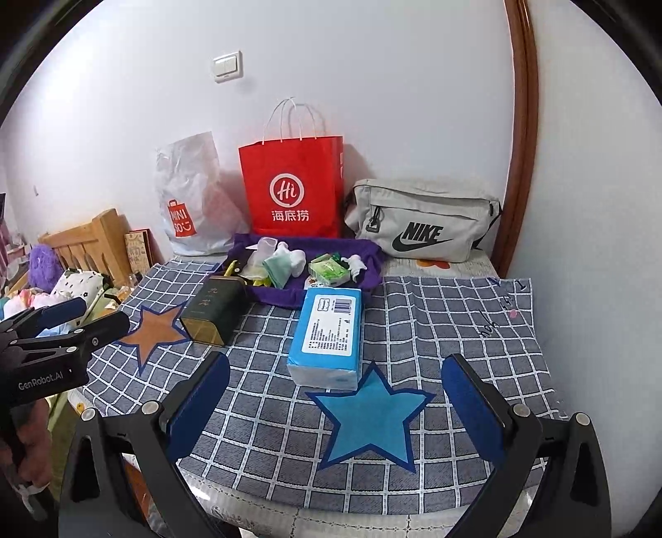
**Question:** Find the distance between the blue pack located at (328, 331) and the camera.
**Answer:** 34.3 centimetres.

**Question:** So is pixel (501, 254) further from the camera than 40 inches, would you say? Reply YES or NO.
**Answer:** NO.

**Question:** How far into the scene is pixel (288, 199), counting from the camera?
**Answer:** 57.5 centimetres.

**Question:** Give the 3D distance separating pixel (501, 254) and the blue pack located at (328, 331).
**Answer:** 63.4 centimetres.

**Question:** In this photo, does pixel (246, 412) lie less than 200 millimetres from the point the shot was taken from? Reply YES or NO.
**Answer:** NO.

